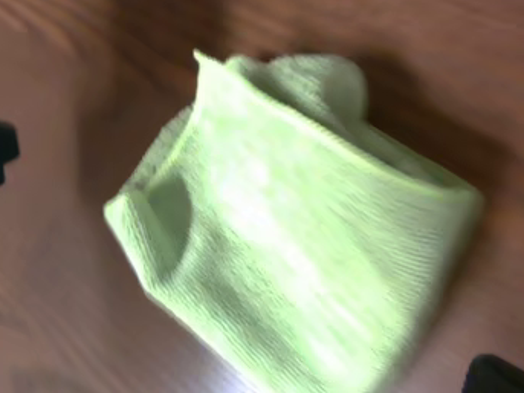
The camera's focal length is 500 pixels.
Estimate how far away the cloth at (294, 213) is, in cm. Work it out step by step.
Physical size ≈ 12.2 cm
Endpoints: (196, 334), (368, 123)
Size in pixels = √((368 − 196)² + (334 − 123)²) = 272 px
Depth = focal length × physical size ÷ size in pixels = 500 × 12.2 ÷ 272 = 22.4 cm
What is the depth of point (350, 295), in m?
0.195
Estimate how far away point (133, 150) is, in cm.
30.7
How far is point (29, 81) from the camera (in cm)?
36.1
